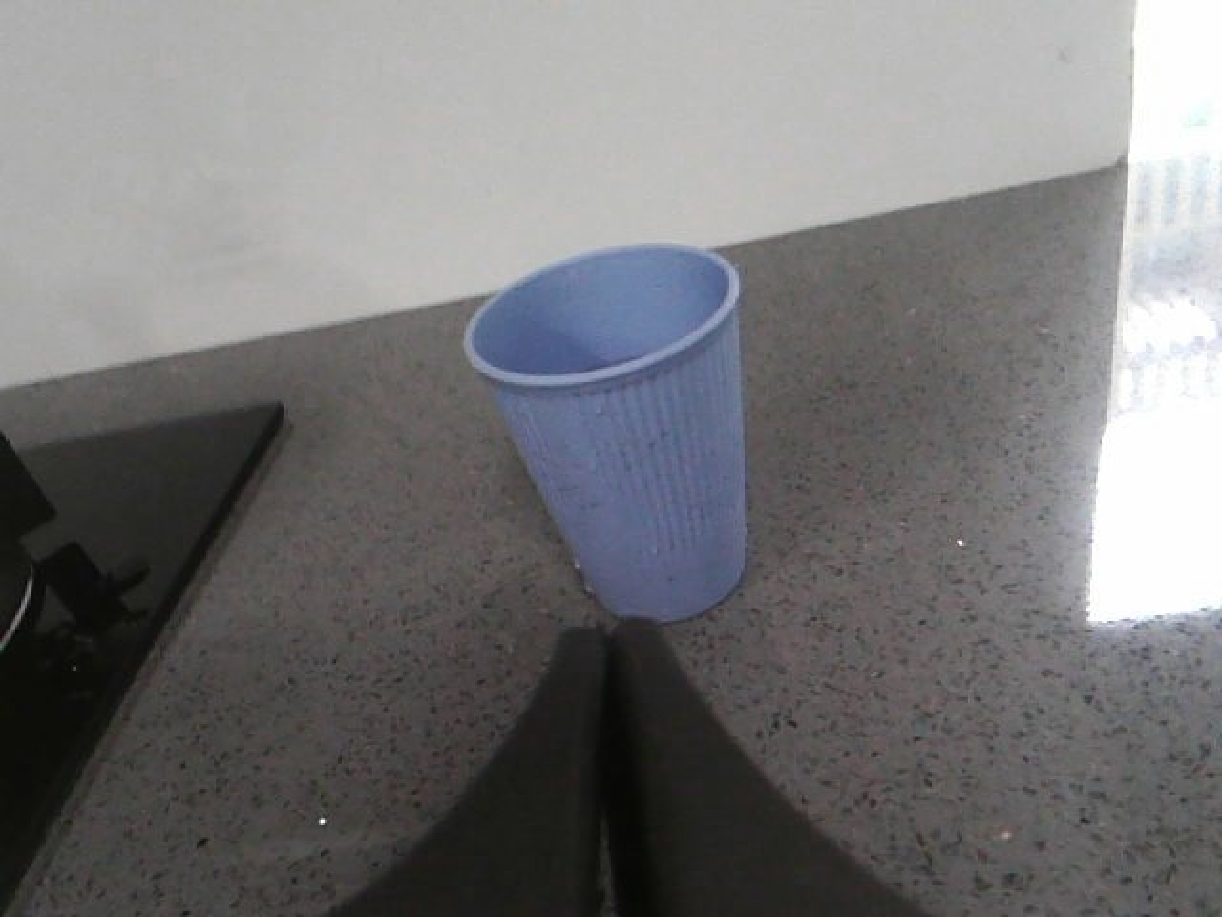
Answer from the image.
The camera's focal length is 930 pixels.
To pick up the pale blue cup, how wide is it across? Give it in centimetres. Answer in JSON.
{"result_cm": 6.9}

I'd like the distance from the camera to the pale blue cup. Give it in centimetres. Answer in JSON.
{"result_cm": 25.1}

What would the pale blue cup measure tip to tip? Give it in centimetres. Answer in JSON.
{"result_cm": 11.8}

